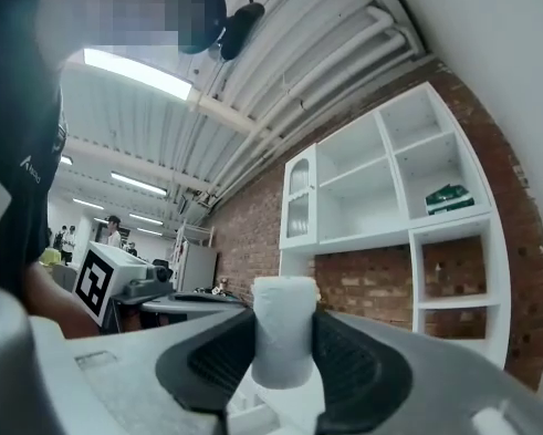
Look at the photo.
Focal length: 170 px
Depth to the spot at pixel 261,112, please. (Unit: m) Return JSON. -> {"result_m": 1.95}
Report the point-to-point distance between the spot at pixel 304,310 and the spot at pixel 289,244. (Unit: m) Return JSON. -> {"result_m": 0.88}
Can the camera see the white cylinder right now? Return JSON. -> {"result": true}
